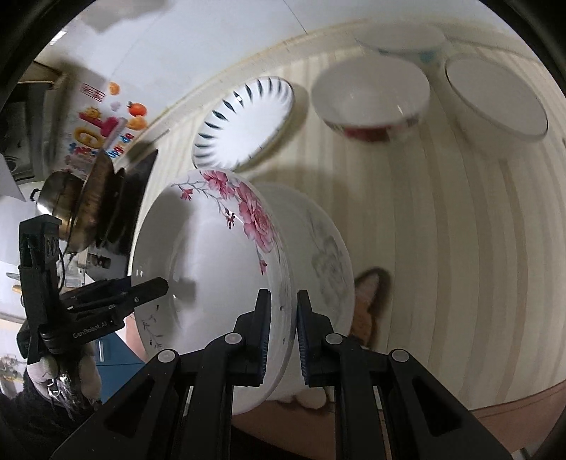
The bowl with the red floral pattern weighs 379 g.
> Can you measure the spot at pixel <374, 356> to the red-flowered bowl at <371, 99>, in centimetres? Reply in plain English.
I'd say 26.4 centimetres.
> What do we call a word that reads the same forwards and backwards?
A palindrome
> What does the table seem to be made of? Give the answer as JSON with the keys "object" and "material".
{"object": "table", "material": "wood"}
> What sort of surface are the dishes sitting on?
A light-coloured tabletop
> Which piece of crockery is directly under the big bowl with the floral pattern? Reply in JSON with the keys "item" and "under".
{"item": "white plate", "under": "floral bowl"}
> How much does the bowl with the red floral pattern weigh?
379 g
